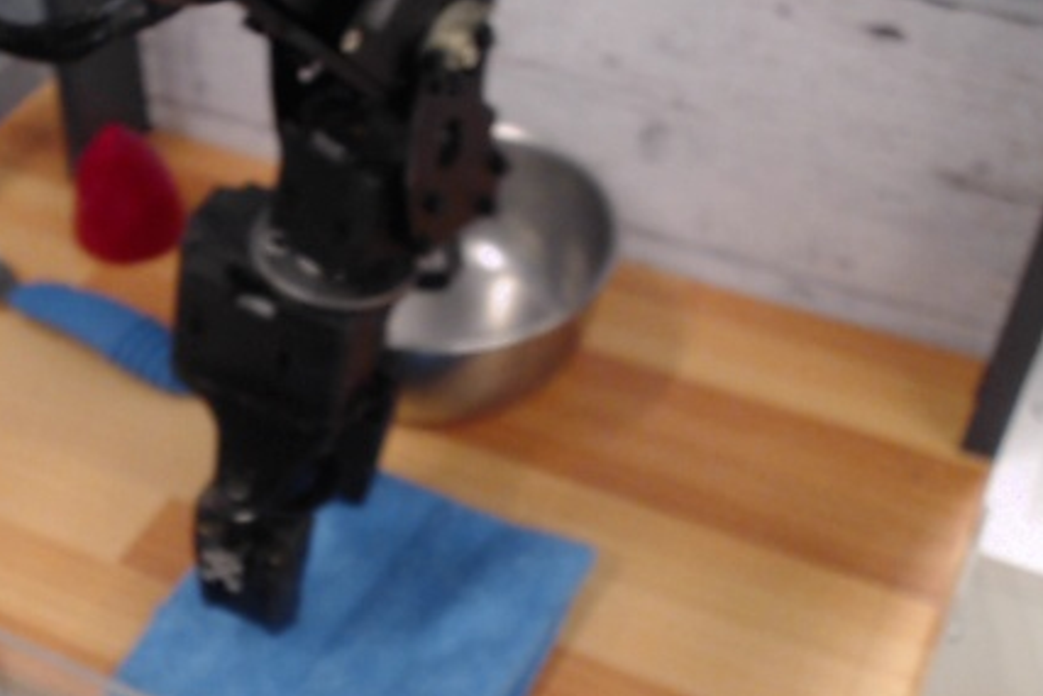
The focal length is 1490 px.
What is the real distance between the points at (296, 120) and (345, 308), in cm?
4.5
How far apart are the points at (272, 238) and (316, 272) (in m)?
0.016
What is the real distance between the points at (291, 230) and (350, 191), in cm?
2.5
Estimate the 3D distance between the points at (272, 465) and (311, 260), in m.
0.052
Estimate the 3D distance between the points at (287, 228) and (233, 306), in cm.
2.6
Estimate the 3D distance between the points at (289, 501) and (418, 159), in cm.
11.1
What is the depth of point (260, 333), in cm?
36.8
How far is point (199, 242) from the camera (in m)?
0.360
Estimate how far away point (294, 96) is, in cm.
34.4
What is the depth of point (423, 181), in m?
0.327
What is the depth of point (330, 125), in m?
0.334
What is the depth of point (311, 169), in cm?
33.7
